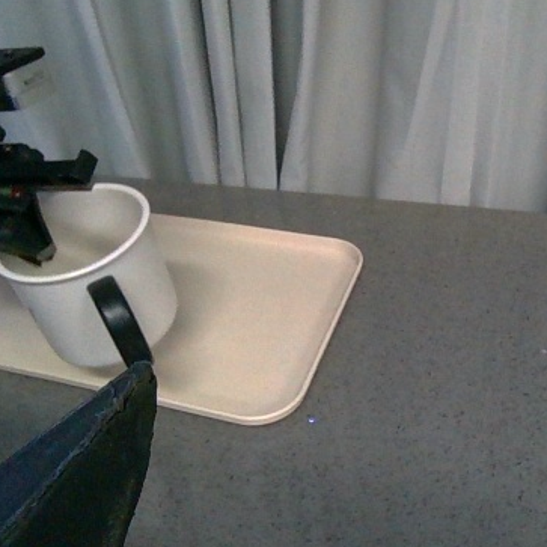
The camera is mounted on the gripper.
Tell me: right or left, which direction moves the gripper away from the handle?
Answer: right
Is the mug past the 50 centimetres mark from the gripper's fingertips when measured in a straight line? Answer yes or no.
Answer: no
